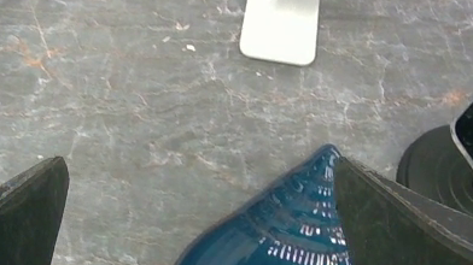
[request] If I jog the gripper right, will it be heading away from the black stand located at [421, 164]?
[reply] Nope
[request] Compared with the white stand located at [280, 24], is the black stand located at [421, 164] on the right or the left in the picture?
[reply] Right
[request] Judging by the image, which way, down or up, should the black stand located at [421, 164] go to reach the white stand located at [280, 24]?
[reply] Up
